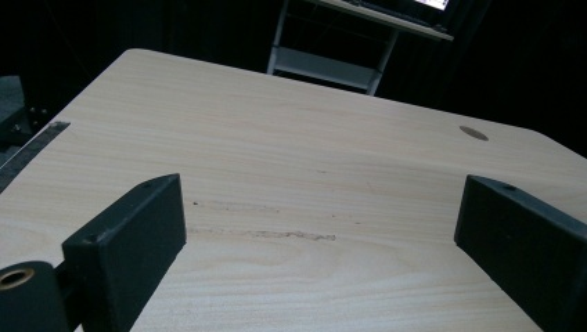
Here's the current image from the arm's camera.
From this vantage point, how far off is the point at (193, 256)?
0.171 meters
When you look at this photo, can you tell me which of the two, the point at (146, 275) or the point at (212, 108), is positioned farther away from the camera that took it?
the point at (212, 108)
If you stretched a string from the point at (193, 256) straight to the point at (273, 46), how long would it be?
1.890 meters
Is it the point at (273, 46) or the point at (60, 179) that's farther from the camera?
the point at (273, 46)
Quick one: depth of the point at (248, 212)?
0.213 meters
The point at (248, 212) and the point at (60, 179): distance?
0.124 meters
